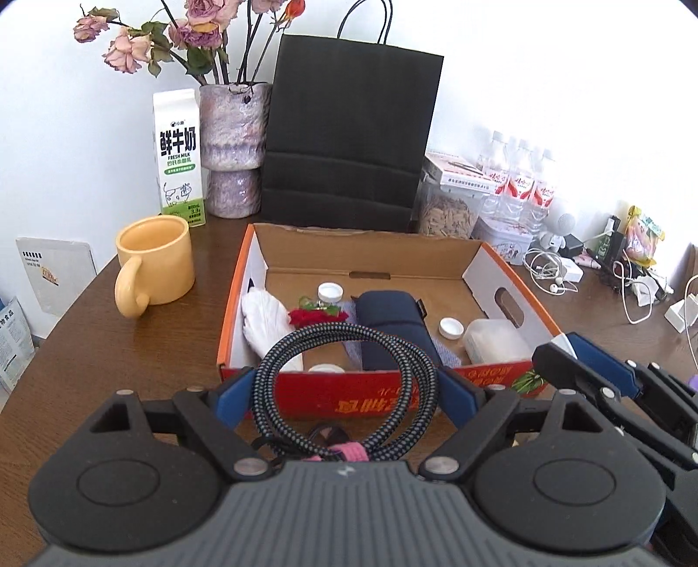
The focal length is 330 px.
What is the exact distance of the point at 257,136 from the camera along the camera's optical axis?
47.8cm

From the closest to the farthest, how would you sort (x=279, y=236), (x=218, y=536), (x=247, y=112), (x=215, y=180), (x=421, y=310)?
(x=218, y=536) < (x=421, y=310) < (x=279, y=236) < (x=247, y=112) < (x=215, y=180)

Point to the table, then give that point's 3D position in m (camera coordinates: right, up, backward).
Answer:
(131, 349), at (-0.231, -0.062, -0.291)

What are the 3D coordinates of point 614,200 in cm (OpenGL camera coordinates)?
(68.8, 23.4, -60.1)

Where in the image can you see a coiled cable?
(345, 380)

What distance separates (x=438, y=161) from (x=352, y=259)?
0.774ft

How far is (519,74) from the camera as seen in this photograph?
1.538ft

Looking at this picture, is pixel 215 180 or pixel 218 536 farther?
pixel 215 180

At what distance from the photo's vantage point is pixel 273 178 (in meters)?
0.51

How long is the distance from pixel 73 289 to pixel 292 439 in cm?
110.5

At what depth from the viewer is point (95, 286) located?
35.6 centimetres

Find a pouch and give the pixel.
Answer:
(388, 323)

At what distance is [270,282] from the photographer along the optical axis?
16.30 inches

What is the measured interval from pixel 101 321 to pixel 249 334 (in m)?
0.22

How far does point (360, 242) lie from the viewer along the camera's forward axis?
42.5 centimetres

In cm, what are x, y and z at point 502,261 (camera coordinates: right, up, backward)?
(21.1, 4.1, -40.6)

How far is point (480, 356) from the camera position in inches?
12.57

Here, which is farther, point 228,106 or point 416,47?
point 416,47

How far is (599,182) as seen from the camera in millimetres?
582

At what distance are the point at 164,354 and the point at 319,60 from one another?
1.501ft
